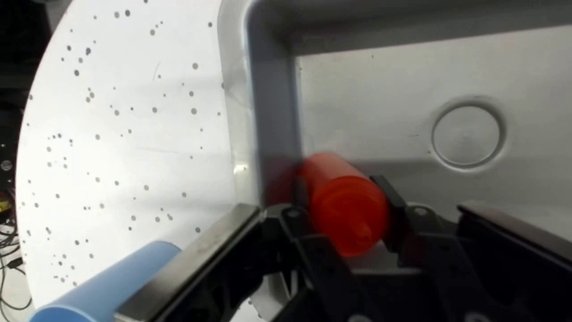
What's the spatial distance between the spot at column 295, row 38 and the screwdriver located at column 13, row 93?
I can't answer that: there isn't a screwdriver in the photo.
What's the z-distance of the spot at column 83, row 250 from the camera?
Around 0.196 metres.
